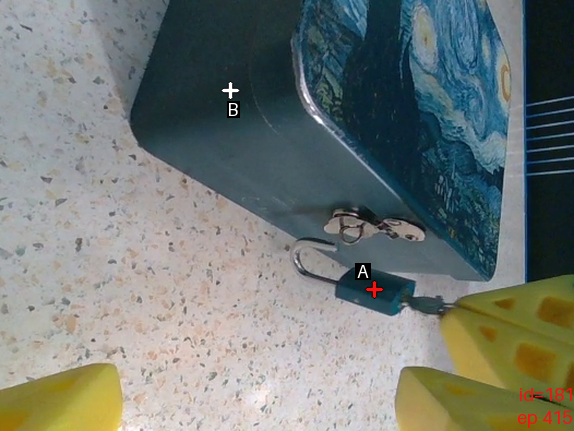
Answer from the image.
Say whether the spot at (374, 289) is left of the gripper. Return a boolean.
false

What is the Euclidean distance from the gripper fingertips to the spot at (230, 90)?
2.9in

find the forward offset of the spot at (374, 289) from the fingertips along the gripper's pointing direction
2.7in

